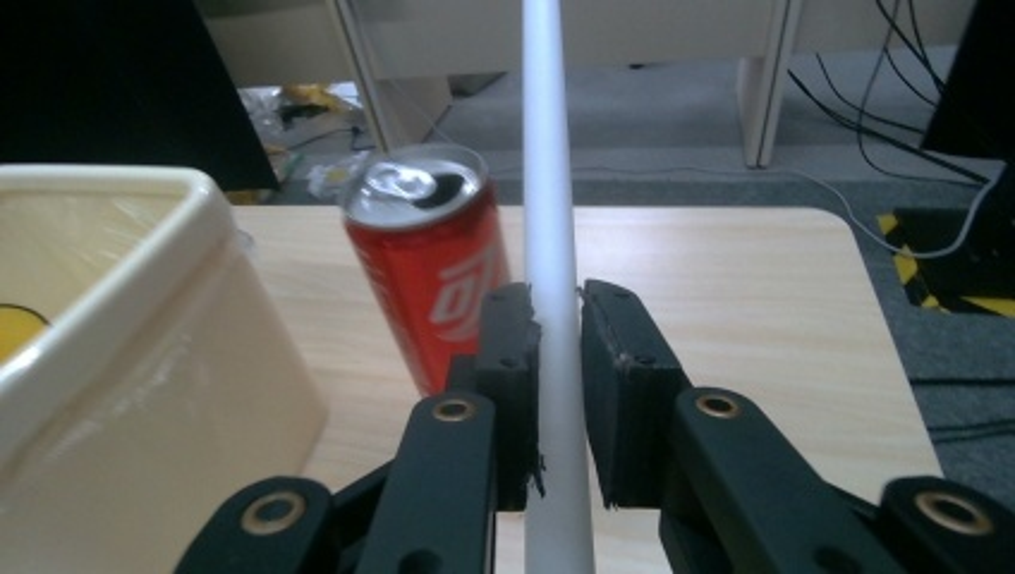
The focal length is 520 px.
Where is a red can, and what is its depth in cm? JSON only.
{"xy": [420, 202], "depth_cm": 18.1}
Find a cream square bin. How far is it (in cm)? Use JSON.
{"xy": [159, 402], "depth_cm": 19.1}
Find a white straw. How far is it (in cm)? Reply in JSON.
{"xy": [558, 520], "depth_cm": 8.1}
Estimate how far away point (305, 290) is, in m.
0.39
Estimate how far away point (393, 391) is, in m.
0.31
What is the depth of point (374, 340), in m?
0.34
